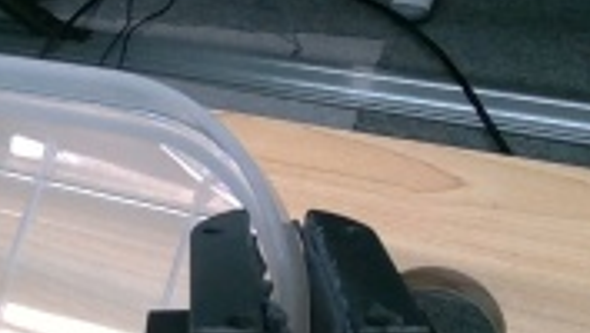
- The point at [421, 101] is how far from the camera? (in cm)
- 122.2 cm from the camera.
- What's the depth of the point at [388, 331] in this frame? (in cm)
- That's 7.6 cm.
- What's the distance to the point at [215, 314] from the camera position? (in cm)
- Close to 7.7 cm.
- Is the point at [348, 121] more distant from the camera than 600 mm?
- Yes
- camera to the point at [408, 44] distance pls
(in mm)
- Its depth is about 1306 mm.
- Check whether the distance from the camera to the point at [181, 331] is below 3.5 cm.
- No
